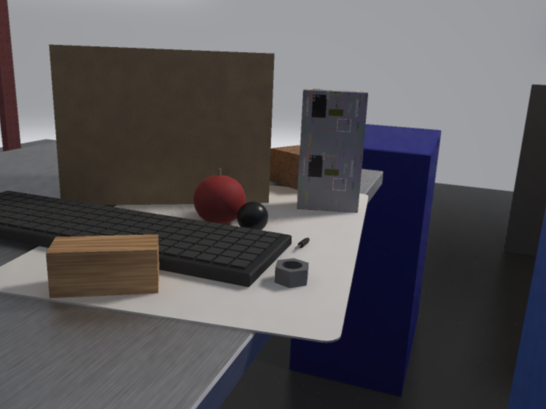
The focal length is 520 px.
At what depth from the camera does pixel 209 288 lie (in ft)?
1.646

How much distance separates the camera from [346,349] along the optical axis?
184.2 cm

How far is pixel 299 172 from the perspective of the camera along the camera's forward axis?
2.478ft

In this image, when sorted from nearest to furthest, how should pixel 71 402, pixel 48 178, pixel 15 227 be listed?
1. pixel 71 402
2. pixel 15 227
3. pixel 48 178

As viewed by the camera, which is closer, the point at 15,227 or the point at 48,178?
the point at 15,227

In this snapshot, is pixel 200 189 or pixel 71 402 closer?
pixel 71 402

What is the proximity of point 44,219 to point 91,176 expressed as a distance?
0.415ft

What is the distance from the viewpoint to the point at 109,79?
27.80 inches

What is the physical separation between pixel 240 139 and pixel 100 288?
35.1cm

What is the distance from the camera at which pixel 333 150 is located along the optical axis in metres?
0.742

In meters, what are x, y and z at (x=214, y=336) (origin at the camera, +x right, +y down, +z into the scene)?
(-0.047, 0.107, 0.422)

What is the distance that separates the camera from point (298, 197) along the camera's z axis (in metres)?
0.766

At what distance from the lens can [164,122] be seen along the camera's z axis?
735 mm

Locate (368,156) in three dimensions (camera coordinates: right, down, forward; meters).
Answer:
(0.301, -0.151, 1.645)

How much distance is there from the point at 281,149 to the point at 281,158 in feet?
0.058

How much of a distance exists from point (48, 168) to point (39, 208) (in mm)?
333

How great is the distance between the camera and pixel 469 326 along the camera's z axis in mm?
2323

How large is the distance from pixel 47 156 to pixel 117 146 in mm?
426

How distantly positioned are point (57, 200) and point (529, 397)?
2.700 feet

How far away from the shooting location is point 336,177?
2.468 feet

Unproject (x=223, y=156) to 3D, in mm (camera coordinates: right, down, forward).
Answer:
(-72, -71, 764)

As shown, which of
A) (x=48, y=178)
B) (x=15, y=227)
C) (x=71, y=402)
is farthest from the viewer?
(x=48, y=178)
